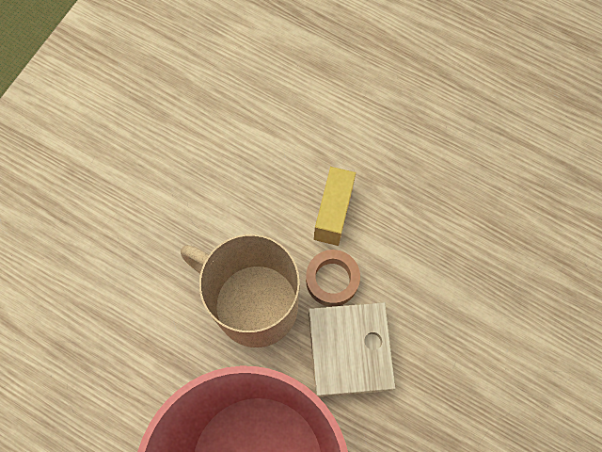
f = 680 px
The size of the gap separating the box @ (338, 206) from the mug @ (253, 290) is 4 centimetres.
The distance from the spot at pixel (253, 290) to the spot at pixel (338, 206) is 11 centimetres.
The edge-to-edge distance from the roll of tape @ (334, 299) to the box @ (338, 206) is 1 centimetre.
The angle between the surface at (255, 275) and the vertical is 90 deg.
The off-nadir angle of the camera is 17 deg.
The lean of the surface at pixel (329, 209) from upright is 90 deg.
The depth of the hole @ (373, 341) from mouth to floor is 1 centimetre.
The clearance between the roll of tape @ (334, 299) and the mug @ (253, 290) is 1 centimetre.
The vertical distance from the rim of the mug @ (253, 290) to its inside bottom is 10 centimetres.
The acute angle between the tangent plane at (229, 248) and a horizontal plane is 90 deg.
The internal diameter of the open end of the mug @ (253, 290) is 7 centimetres.
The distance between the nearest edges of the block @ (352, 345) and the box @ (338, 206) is 6 centimetres.
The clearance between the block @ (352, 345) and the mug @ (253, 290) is 1 centimetre.
